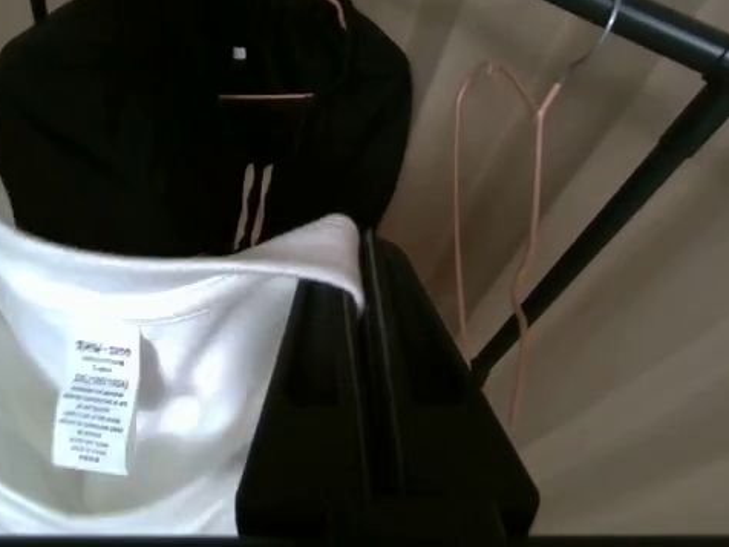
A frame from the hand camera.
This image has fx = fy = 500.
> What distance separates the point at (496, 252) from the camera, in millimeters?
The camera is 778 millimeters from the point at (496, 252).
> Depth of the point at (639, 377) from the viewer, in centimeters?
Looks like 76.5 centimeters.
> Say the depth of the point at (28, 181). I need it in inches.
Looks like 20.4 inches.
